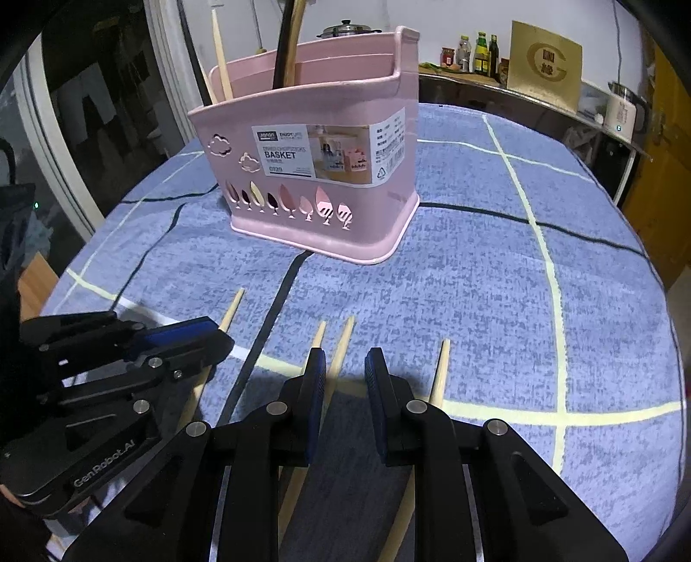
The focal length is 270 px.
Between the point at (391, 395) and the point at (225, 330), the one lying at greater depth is the point at (225, 330).
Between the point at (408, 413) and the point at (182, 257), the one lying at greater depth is the point at (182, 257).
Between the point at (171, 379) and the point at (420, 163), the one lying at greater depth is the point at (420, 163).
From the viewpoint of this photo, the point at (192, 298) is 16.6 centimeters away.
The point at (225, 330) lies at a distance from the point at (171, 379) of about 5.2 centimeters.
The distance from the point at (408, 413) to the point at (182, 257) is 20.9 centimeters.
